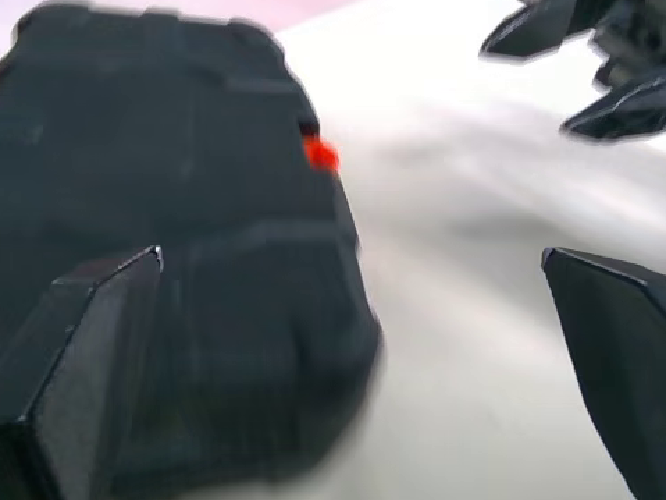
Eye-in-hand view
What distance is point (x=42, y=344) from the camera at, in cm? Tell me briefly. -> About 6.4 cm.
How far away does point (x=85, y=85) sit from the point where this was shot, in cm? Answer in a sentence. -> Its depth is about 21.6 cm.
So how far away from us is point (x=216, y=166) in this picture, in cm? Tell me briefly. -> Close to 19.3 cm.
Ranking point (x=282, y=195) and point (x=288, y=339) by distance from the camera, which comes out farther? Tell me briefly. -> Probably point (x=282, y=195).
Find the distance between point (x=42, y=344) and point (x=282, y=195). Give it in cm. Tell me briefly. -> Close to 12.8 cm.
